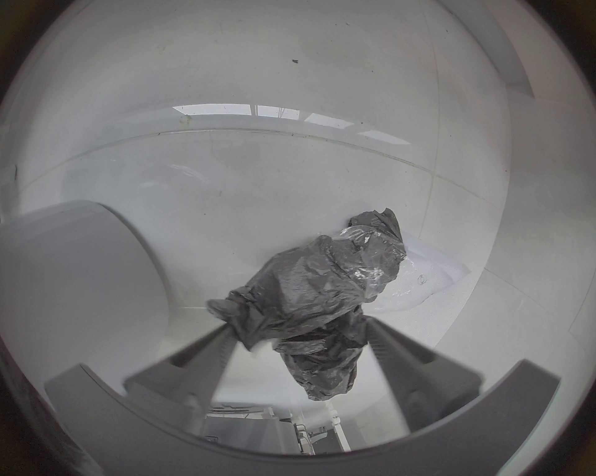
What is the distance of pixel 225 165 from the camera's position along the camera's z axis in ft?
0.359

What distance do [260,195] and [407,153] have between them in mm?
157

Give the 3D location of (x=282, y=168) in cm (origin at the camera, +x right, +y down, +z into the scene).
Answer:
(-1.3, -5.5, 12.1)

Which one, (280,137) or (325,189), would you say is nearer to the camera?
(280,137)

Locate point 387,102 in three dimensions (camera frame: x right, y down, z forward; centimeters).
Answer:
(8.7, -13.1, 11.4)

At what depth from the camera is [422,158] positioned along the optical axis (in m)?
0.144

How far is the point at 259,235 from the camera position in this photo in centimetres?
13.7

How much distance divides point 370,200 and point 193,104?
174 millimetres

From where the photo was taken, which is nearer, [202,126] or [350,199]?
[202,126]

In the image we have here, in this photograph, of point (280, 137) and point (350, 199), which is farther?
point (350, 199)

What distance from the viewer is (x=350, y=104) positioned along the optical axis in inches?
4.34

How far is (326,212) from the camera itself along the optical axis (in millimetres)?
142

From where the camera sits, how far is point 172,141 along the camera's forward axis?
0.301 feet

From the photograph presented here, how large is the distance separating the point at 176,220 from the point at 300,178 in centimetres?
10.9

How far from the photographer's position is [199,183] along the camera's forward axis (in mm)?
109

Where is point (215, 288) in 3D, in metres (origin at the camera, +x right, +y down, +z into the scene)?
(-0.082, 0.050, 0.145)

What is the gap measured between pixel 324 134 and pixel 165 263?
0.184 metres

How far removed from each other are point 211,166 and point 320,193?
9.1 cm

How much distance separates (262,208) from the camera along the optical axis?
0.130m

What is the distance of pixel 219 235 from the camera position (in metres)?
0.129

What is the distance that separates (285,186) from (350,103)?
0.310 ft
